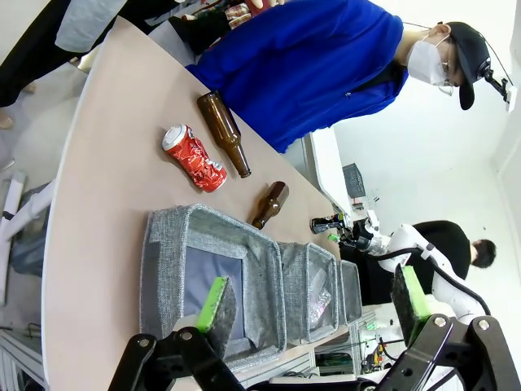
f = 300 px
Question: Whats the length of the red can at 194,157
Measure in centimetres.
Answer: 12.9

Question: Could a parallel gripper set to 7 centimeters close around the red can at 194,157? Write 1 for yes and 0 for no.
Answer: 1

Question: Where along the depth axis is the red can at 194,157, counting from the camera? Measure in centimetres.
Answer: 46.6

